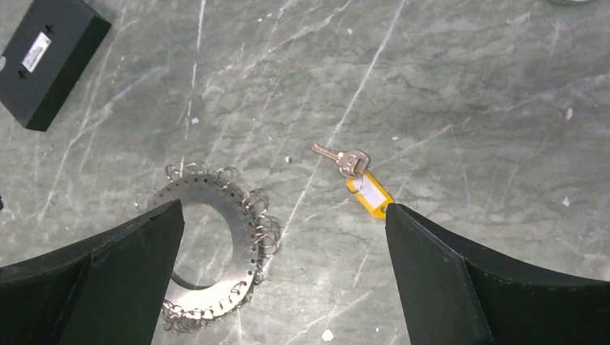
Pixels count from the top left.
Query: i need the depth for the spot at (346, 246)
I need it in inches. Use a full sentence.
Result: The spot at (346, 246) has a depth from the camera of 12.2 inches.
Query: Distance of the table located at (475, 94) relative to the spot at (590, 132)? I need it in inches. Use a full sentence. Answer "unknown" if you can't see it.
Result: Between the spot at (590, 132) and the table located at (475, 94), the distance is 3.3 inches.
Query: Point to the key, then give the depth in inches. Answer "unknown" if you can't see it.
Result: (344, 160), 12.3 inches
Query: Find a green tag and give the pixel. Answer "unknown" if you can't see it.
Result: unknown
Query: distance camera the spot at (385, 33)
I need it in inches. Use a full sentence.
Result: In camera coordinates, the spot at (385, 33) has a depth of 12.3 inches.
